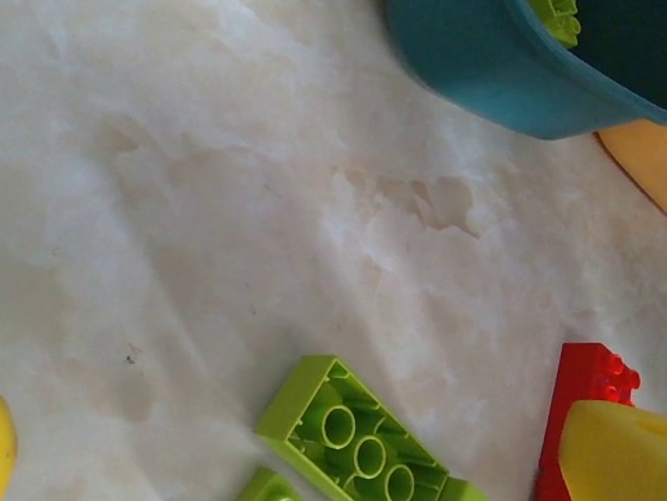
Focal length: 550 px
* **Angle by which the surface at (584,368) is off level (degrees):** 83
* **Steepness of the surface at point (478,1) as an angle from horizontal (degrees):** 77
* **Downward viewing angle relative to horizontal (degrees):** 52
